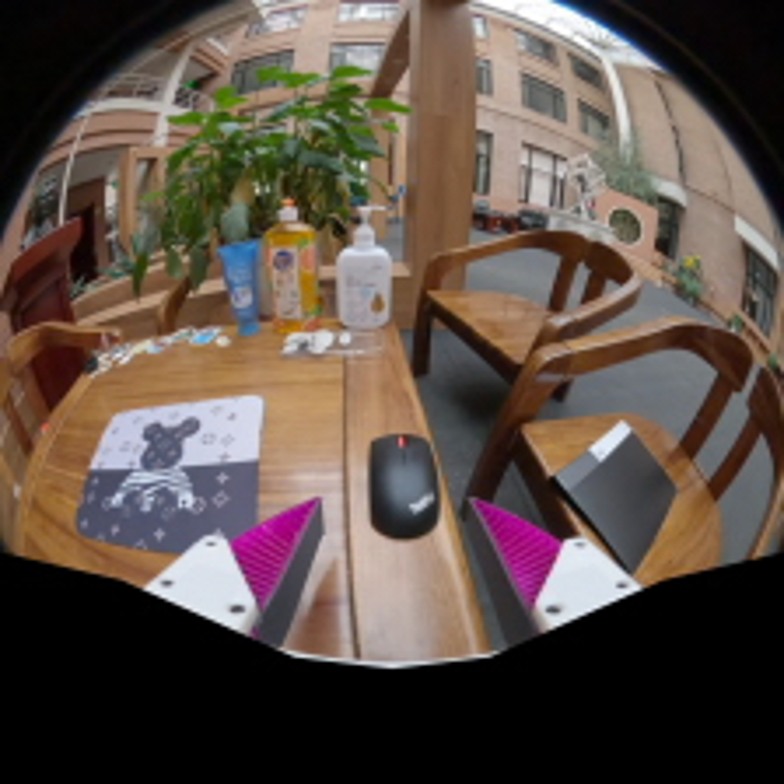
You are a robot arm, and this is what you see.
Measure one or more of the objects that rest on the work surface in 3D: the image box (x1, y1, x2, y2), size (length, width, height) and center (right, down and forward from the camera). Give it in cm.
1. black computer mouse: [368, 434, 441, 539]; [8.7, 5.5, 2.7]; [0.9, 7.7, 24.3] cm

